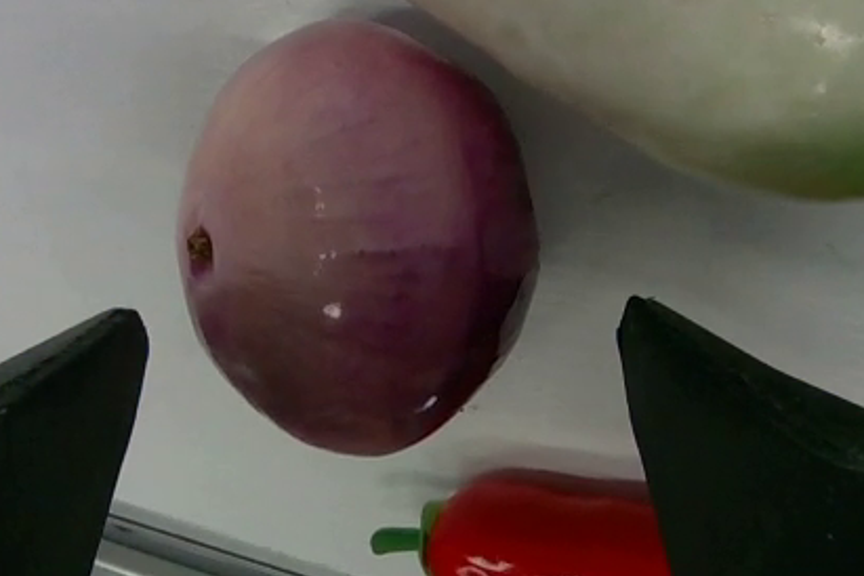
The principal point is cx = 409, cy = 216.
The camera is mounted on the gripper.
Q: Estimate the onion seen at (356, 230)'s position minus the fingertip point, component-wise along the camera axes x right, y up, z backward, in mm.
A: (-3, 17, 29)
